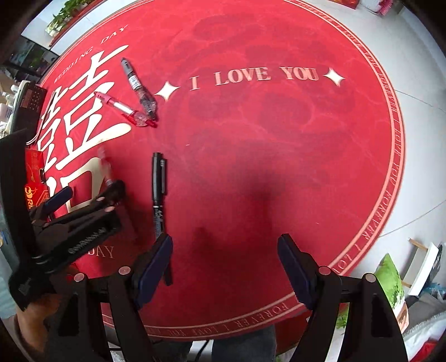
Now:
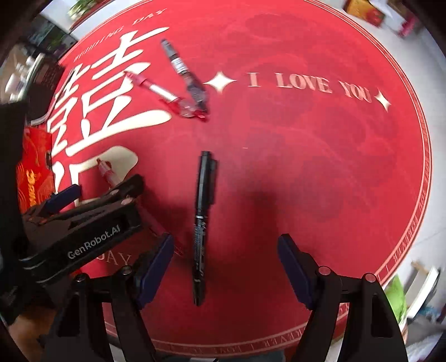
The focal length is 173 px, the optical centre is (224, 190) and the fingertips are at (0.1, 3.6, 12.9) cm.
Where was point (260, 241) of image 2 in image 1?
[209, 223]
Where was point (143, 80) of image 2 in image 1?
[108, 99]
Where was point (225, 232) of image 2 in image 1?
[180, 217]
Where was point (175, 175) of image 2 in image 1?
[137, 176]
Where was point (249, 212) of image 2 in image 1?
[195, 199]
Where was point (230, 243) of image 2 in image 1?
[185, 227]
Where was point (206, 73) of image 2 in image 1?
[156, 85]
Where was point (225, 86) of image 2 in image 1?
[171, 94]
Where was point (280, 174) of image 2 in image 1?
[218, 163]
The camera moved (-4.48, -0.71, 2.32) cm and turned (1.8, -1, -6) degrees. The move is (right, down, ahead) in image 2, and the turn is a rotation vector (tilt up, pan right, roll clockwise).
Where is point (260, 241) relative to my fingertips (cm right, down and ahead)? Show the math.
Match in image 1: (209, 223)
Lens distortion: small
Without the rotation = (209, 223) rotated by (-1.8, 1, 6) degrees = (208, 227)
Disparity in x = 208 − 260 = -52 px
Pixels from centre = 208 − 224 = -16 px
Depth = (focal length × move right − pixels from centre × move ahead) / disparity = (173 × (-4.48) − (-16) × 2.32) / (-52) = (-775.04 − (-37.12)) / (-52) = -737.92 / (-52) = 14.2 cm
Right of the camera ≈ 3.1 cm
Down from the camera ≈ 4.4 cm
From the fingertips = (right, down, depth) − fingertips = (3.1, 4.4, 14.2) − (0.1, 3.6, 12.9) = (3.0, 0.8, 1.3) cm
If I closed now, would that point be between the fingertips? maybe
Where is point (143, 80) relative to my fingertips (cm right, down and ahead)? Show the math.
Match in image 1: (108, 99)
Lens distortion: too large to triangulate
Depth by eye ≈ 13.9 cm
Right of the camera ≈ -8.6 cm
Down from the camera ≈ -11.6 cm
From the fingertips = (right, down, depth) − fingertips = (-8.6, -11.6, 13.9) − (0.1, 3.6, 12.9) = (-8.7, -15.2, 1.0) cm
If I closed now, would that point be between the fingertips? no
